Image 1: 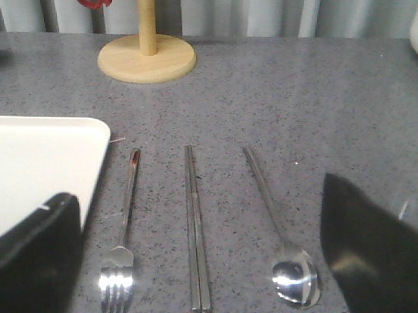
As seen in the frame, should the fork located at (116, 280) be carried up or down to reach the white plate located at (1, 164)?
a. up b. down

a. up

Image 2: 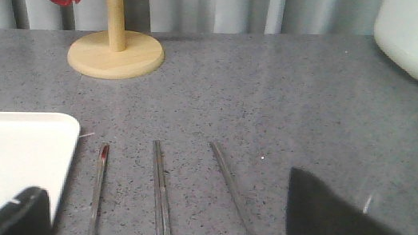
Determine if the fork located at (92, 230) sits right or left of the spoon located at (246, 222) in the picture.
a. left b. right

a. left

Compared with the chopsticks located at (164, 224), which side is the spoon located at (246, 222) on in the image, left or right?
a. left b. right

b. right

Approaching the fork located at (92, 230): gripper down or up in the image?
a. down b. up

a. down

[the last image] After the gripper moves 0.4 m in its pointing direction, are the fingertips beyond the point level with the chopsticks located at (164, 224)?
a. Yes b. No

a. Yes

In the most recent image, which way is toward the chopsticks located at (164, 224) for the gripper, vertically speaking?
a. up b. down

b. down

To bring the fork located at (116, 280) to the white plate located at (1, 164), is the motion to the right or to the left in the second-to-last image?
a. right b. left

b. left

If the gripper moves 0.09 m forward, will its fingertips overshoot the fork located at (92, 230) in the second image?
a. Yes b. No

b. No

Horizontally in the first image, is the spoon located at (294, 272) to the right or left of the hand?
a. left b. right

b. right

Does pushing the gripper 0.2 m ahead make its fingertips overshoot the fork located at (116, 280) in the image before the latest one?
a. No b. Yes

b. Yes

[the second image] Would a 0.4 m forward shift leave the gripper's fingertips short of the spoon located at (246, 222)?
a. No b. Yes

a. No

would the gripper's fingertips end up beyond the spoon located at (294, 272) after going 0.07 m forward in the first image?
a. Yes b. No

b. No

